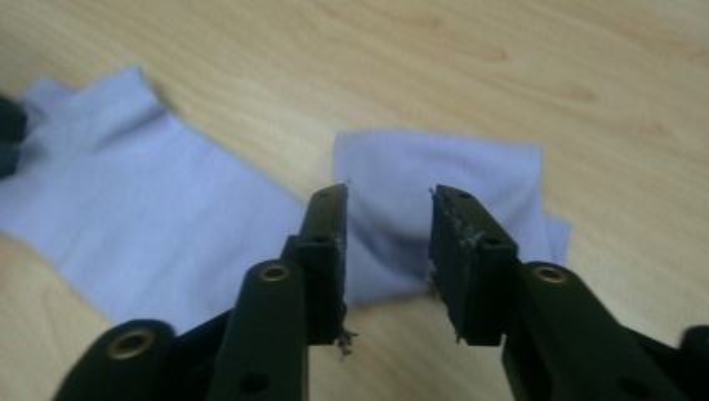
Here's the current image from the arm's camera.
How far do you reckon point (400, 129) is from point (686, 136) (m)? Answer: ~0.142 m
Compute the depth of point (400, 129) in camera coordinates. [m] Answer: It's 0.179 m away.
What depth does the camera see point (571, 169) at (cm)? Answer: Roughly 17.1 cm from the viewpoint.
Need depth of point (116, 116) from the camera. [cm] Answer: 16.7 cm.
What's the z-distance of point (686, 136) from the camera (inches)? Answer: That's 7.1 in.
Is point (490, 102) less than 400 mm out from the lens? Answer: yes
